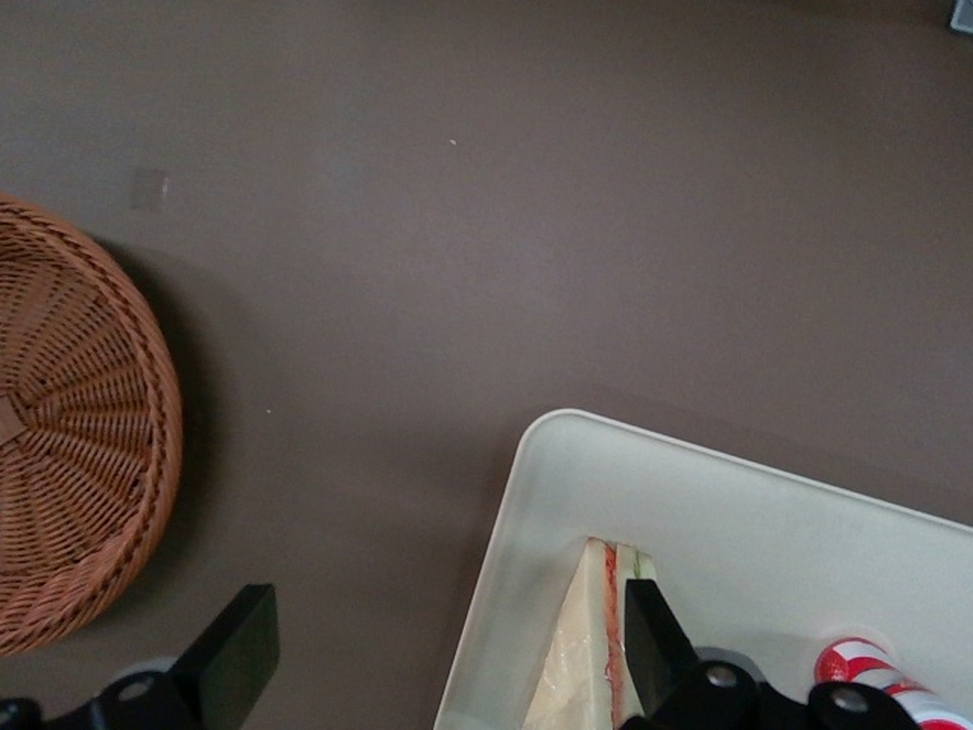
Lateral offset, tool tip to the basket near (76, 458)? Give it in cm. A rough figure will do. 27 centimeters to the left.
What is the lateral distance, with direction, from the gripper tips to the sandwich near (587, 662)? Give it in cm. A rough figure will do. 7 centimeters to the right.
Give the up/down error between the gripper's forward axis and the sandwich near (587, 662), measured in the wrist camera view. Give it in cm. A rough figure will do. 14 centimeters down.
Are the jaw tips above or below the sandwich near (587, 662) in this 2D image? Above.
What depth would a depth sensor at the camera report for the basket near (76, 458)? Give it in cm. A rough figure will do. About 40 centimeters.
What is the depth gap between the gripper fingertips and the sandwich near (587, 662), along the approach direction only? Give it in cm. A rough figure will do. About 16 centimeters.
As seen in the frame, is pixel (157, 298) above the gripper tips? Yes.
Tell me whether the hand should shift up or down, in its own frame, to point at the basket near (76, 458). Down.
